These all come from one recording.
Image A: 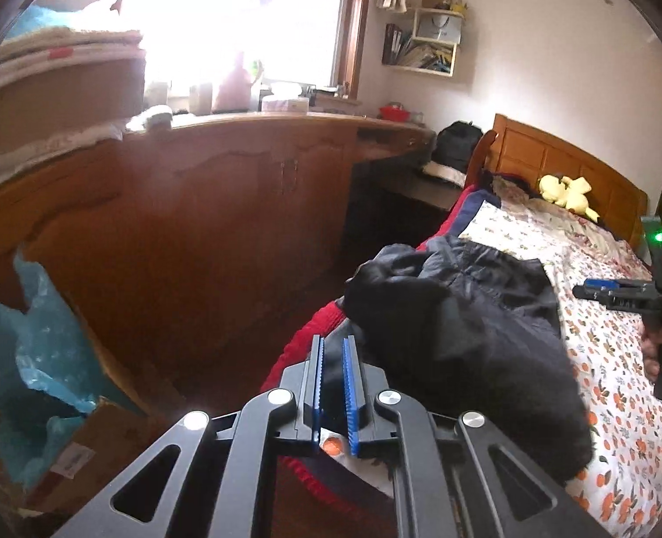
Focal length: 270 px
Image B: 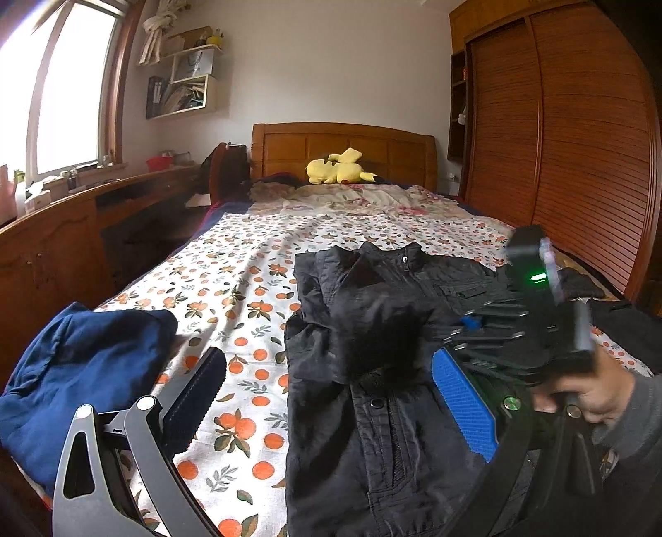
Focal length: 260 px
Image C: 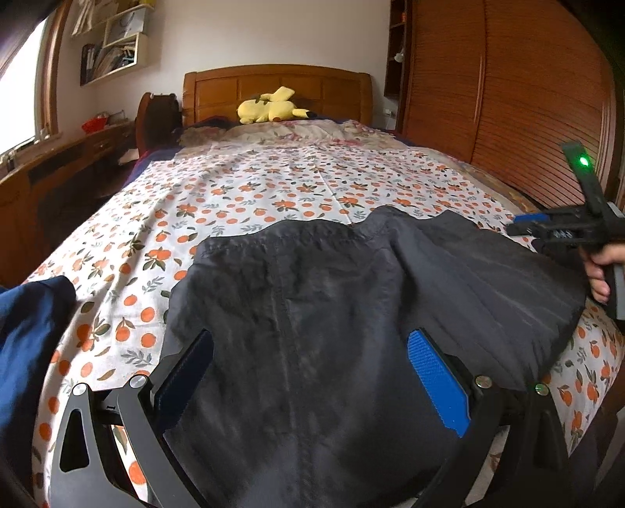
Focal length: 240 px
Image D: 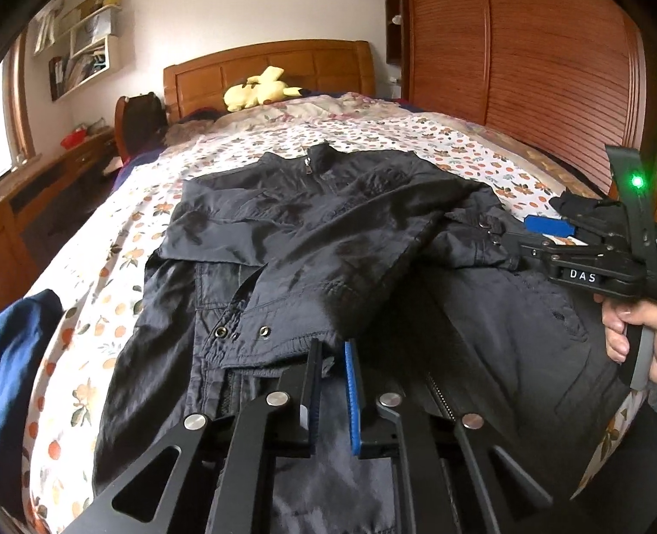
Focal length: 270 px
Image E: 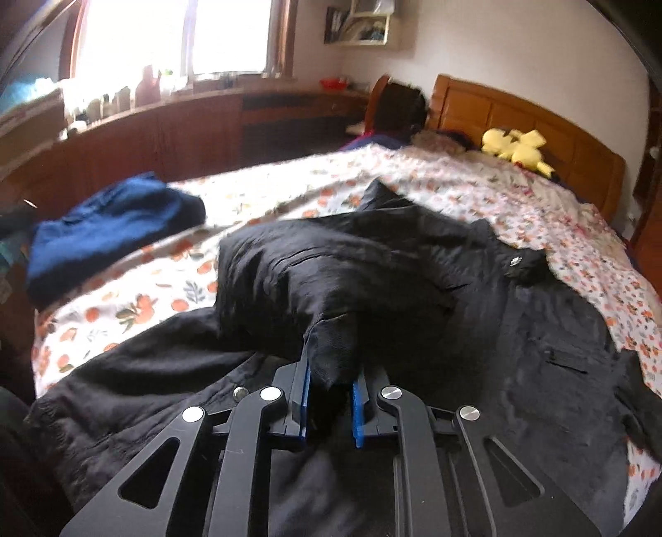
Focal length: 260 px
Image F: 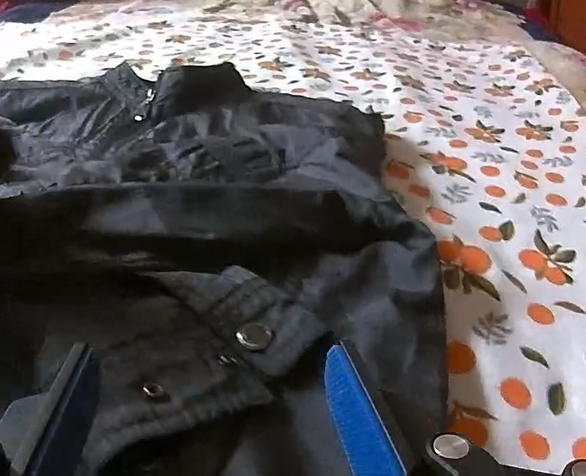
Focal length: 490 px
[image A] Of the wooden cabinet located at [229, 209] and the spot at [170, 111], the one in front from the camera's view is the spot at [170, 111].
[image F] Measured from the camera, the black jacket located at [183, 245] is 266 mm away.
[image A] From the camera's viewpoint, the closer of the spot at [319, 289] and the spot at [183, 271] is the spot at [183, 271].
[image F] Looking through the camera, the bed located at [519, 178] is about 435 mm away.
